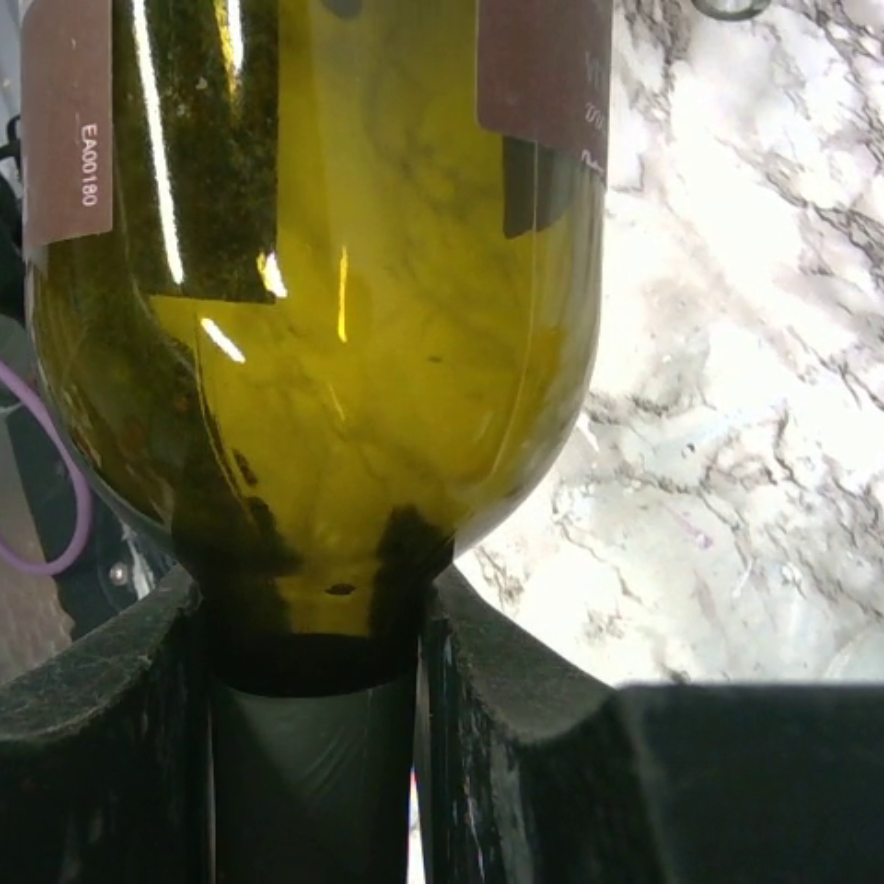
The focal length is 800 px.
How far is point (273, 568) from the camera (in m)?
0.098
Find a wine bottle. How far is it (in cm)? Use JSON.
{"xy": [315, 188], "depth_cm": 8.0}
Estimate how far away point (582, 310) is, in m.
0.098
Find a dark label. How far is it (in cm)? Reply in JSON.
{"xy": [516, 72], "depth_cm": 8.6}
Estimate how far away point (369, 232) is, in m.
0.081
